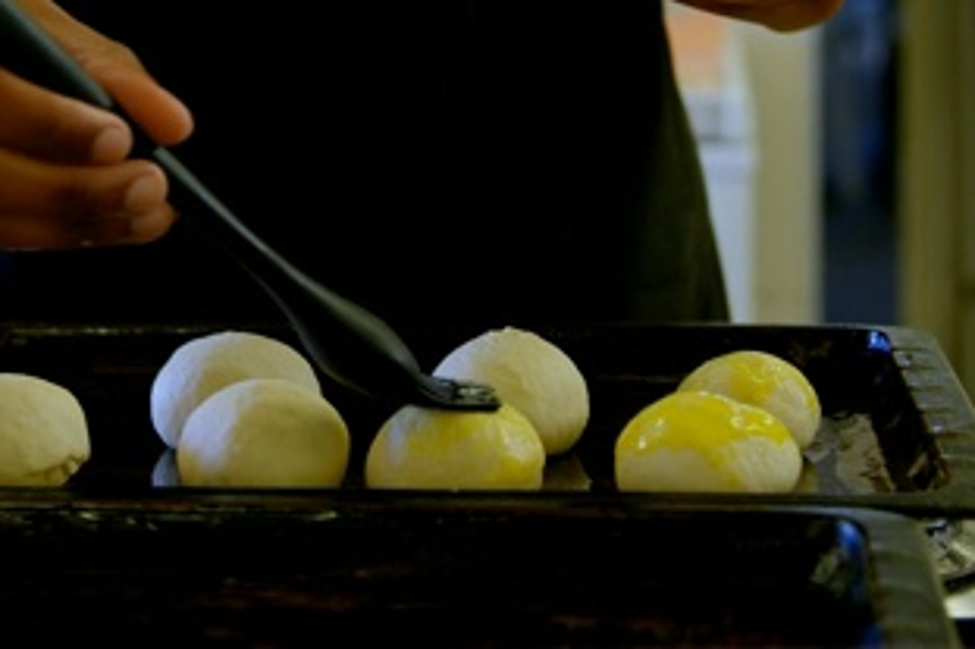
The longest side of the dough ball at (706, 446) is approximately six centimetres.
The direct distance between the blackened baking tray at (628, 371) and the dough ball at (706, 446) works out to sixteen centimetres.
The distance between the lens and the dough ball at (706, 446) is one hundred eighteen centimetres.
